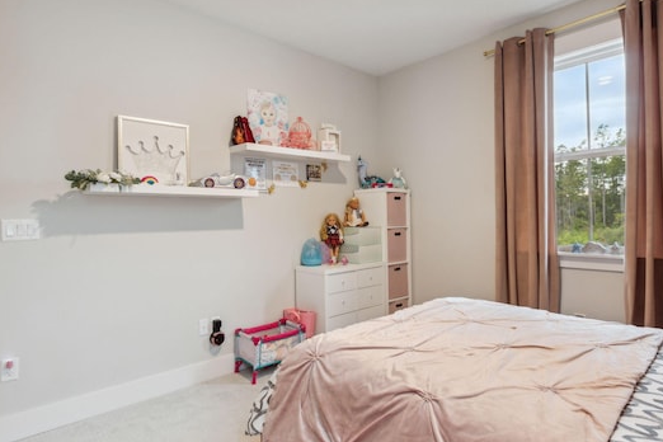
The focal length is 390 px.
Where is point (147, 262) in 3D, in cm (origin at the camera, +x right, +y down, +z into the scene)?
(-121, 27, 255)

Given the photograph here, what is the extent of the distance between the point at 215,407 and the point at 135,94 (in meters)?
2.04

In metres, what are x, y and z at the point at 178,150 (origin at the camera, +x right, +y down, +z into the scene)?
(-1.05, -0.48, 2.65)

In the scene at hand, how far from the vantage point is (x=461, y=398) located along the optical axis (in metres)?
1.16

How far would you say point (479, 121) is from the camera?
3.34m

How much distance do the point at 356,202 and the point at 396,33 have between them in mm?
1466

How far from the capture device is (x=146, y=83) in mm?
2553

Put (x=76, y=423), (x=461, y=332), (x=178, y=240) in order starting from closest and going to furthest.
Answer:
1. (x=461, y=332)
2. (x=76, y=423)
3. (x=178, y=240)

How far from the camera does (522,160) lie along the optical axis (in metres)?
3.01

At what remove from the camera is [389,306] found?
145 inches

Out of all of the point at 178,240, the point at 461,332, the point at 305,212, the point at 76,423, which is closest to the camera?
the point at 461,332

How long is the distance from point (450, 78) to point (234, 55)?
74.4 inches

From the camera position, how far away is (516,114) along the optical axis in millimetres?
3027

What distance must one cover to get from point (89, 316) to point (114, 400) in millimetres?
549

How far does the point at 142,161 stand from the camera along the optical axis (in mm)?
2486

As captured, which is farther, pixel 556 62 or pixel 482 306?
pixel 556 62

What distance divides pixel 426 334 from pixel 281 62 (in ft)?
8.41

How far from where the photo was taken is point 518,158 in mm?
3040

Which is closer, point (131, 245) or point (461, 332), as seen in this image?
point (461, 332)

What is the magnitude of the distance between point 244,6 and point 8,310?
7.80ft

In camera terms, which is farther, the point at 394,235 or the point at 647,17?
the point at 394,235

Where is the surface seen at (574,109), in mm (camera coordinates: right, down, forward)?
(1805, -826, 2974)

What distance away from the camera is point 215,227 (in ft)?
9.47
